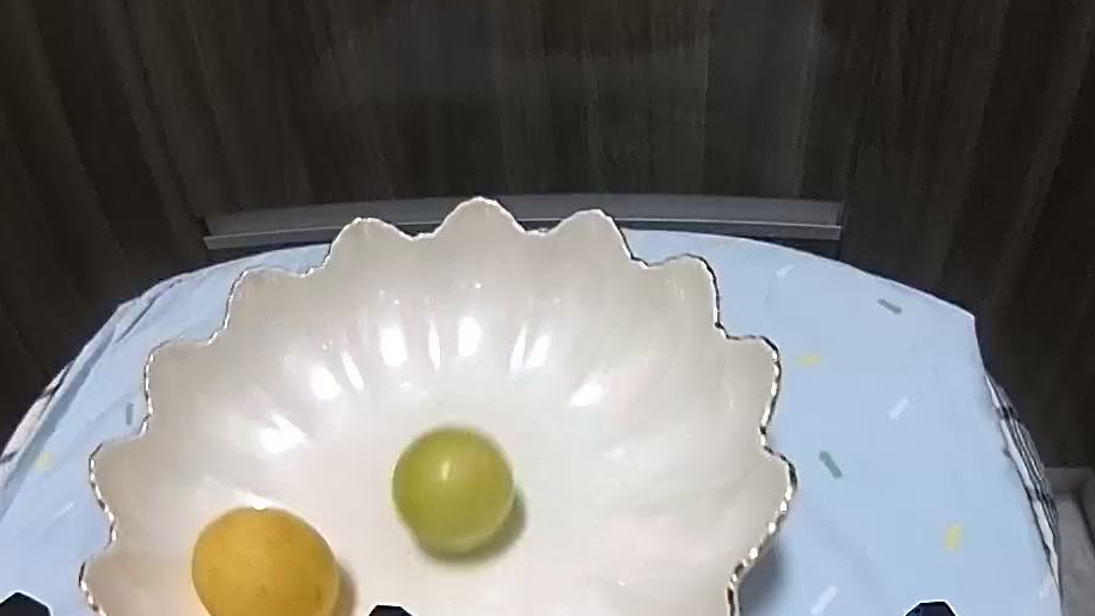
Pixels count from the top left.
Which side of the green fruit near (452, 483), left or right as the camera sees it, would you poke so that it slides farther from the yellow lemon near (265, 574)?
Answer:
left
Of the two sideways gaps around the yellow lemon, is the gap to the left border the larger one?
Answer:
no
